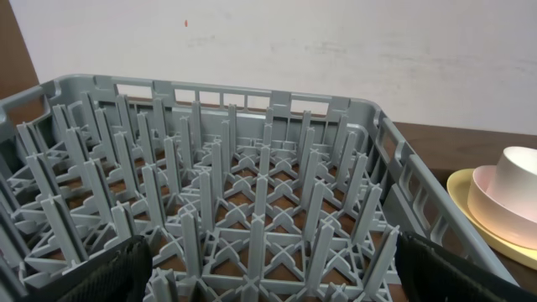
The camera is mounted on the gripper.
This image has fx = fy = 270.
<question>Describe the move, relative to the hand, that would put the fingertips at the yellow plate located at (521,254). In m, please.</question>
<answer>right 0.273 metres, down 0.158 metres, forward 0.145 metres</answer>
